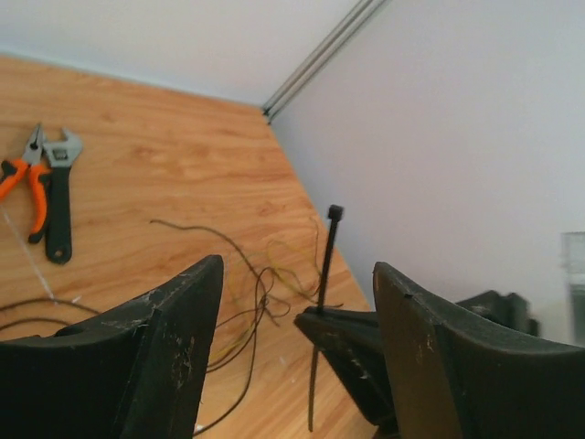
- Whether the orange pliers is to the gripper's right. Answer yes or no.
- no
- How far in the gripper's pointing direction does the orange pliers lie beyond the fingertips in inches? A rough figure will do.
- 8 inches along the approach axis.
